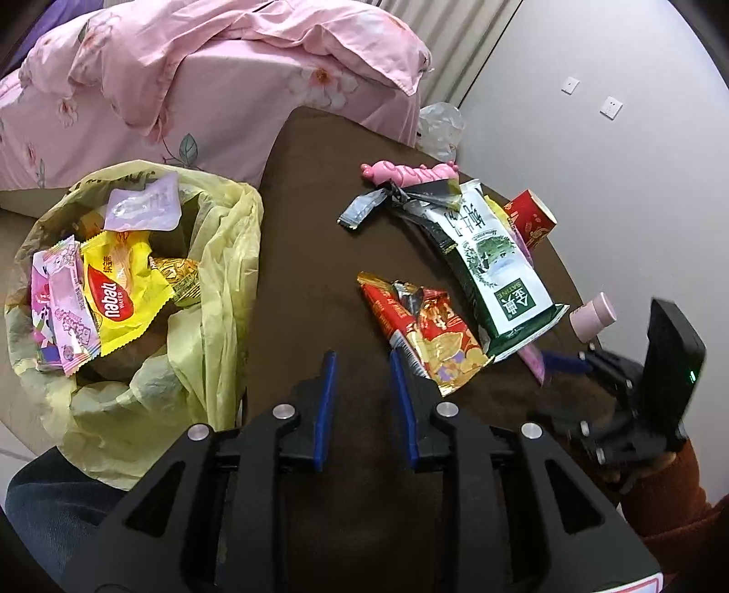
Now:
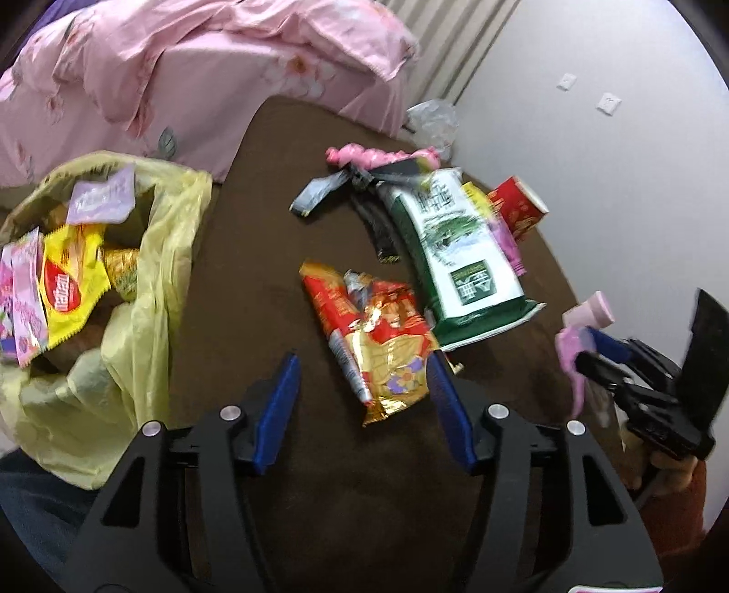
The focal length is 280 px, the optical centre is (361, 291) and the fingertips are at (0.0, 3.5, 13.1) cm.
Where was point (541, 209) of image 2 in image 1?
[551, 220]
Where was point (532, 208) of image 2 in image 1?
[544, 220]
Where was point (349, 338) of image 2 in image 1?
[409, 336]
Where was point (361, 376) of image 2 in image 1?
[423, 366]
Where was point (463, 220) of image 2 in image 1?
[496, 240]
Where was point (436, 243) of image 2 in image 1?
[478, 266]
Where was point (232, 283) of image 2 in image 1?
[299, 291]
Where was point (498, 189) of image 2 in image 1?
[513, 201]
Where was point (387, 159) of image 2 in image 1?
[416, 176]
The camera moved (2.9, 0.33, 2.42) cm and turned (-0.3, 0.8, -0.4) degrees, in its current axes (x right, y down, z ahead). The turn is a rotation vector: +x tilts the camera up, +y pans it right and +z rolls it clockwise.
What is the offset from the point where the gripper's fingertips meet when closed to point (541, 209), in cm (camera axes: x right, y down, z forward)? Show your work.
Same point in image 1: (551, 220)
Lens distortion: too large to triangulate
Depth ≈ 21.8 cm
Right of the camera ≈ 17.1 cm
Down from the camera ≈ -7.8 cm
Offset = (right, down, depth) - fingertips = (17.1, -7.8, 21.8) - (0.0, 3.5, 13.1) = (17.1, -11.3, 8.7) cm
Would closing now pinch that exact spot? no
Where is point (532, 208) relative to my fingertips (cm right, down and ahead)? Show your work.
Same point in image 1: (544, 220)
Lens distortion: large, but it mostly cancels out here
Corrected for the turn = (544, 220) rotated by (0.3, -0.8, 0.4) degrees = (539, 220)
Parallax in y = 220 - 208 = 12 px
Pixels from centre = 220 - 291 = -71 px
Depth = (focal length × move down - pixels from centre × move ahead) / parallax = (280 × 0.33 - (-71) × 2.42) / 12 = (92.4 - (-171.82)) / 12 = 264.22 / 12 = 22.0 cm
Right of the camera ≈ 16.2 cm
Down from the camera ≈ -7.8 cm
Offset = (right, down, depth) - fingertips = (16.2, -7.8, 22.0) - (0.0, 3.5, 13.1) = (16.2, -11.3, 8.9) cm
Would closing now pinch that exact spot? no
